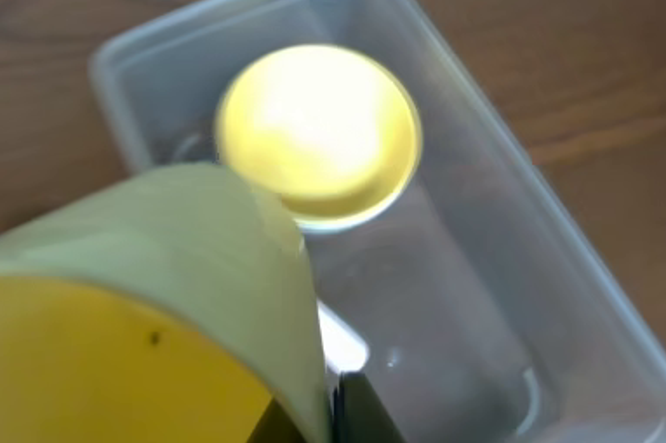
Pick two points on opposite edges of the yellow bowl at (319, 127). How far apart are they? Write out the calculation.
Physical span ≈ 11.9 cm
Edge pixels: (246, 67), (399, 194)
Span in pixels = √((399 - 246)² + (194 - 67)²) = 199 px
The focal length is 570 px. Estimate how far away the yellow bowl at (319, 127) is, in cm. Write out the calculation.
Depth = focal length · physical span / span in pixels = 570 · 11.9 / 199 = 34.1 cm
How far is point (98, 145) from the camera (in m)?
0.39
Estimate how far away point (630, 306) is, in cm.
38.1
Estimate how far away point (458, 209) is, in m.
0.39
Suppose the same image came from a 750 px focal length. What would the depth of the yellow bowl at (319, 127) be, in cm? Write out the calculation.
Depth = focal length · physical span / span in pixels = 750 · 11.9 / 199 = 44.8 cm
